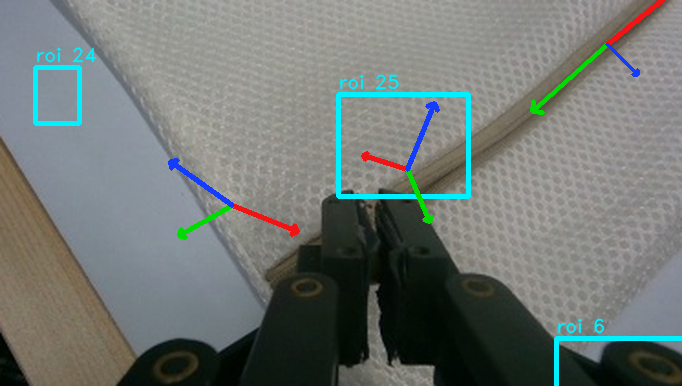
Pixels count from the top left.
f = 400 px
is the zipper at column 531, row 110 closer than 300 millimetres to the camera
yes
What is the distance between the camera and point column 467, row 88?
It's roughly 137 millimetres from the lens.
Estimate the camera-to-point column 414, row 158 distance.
That's 116 millimetres.
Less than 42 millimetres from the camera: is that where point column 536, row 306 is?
no
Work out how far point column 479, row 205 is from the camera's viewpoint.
I'd estimate 113 millimetres.
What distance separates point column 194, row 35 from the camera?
Roughly 135 millimetres.
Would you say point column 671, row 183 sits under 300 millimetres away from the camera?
yes
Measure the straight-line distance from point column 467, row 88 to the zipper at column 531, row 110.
Around 23 millimetres, point to point.
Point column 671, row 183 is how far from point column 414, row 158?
Roughly 85 millimetres.
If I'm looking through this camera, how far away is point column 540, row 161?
127 millimetres, roughly.
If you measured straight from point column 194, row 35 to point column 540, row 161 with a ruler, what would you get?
I'd say 122 millimetres.
